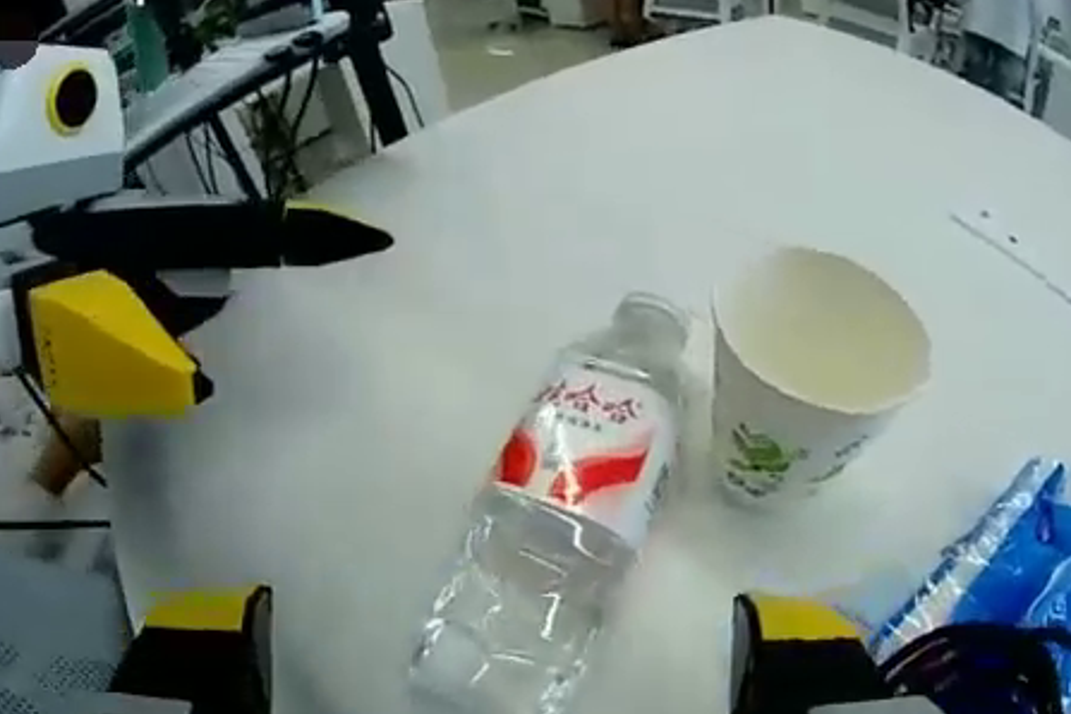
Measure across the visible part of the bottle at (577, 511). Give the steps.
Actual size ≈ 4.7 cm
Endpoints: (495, 473), (640, 541)
Size in pixels = √((640 - 495)² + (541 - 473)²) = 160 px
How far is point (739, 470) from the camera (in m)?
0.16
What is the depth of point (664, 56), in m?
0.52
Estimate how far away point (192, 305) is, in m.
0.33
